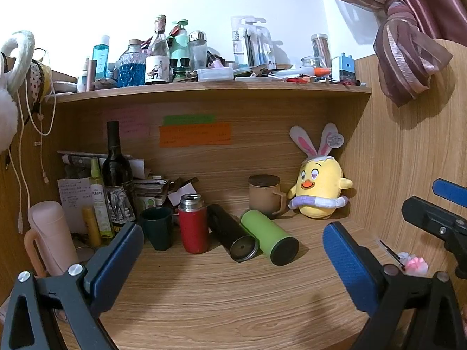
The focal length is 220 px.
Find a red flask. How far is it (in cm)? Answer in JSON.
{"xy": [192, 222], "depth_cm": 43.0}
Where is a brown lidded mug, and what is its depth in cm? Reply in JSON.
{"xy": [264, 195], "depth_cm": 58.0}
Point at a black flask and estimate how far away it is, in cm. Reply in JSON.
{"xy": [232, 237], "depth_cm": 42.3}
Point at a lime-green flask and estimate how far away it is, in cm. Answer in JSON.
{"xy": [269, 237], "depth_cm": 41.3}
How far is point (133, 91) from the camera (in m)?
0.36
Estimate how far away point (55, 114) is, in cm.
38.4
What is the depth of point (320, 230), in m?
0.52
